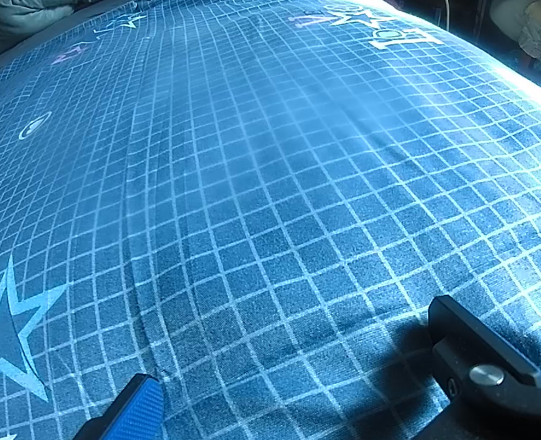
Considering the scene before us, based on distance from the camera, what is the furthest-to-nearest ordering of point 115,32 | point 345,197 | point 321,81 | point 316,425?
1. point 115,32
2. point 321,81
3. point 345,197
4. point 316,425

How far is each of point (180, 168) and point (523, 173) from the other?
1.083 feet

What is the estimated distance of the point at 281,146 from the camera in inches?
14.31

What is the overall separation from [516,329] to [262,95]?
1.205ft

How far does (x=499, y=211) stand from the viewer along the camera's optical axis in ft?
0.869

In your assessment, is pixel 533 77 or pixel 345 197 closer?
pixel 345 197

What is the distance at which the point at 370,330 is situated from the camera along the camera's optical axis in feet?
0.726

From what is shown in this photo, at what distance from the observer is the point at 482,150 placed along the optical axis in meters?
0.314

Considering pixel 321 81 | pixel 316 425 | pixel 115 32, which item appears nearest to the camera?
pixel 316 425

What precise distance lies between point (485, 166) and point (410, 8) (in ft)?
4.565

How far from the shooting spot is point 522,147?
1.006ft

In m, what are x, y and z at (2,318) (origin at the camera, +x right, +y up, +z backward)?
(-0.266, -0.078, -0.288)

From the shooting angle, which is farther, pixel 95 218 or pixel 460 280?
pixel 95 218

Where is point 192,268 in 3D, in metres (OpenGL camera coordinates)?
(-0.060, -0.035, -0.282)

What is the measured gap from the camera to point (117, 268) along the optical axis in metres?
0.299

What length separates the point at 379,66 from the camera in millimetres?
440

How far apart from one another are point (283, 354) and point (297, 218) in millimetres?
115

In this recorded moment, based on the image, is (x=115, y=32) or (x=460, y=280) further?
(x=115, y=32)

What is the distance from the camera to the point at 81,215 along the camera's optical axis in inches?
14.11

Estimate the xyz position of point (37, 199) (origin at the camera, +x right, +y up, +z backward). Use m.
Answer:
(-0.289, 0.039, -0.401)

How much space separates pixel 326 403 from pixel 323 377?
0.016 meters

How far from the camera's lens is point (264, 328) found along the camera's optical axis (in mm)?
235

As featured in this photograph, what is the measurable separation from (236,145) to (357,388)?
26.5 centimetres
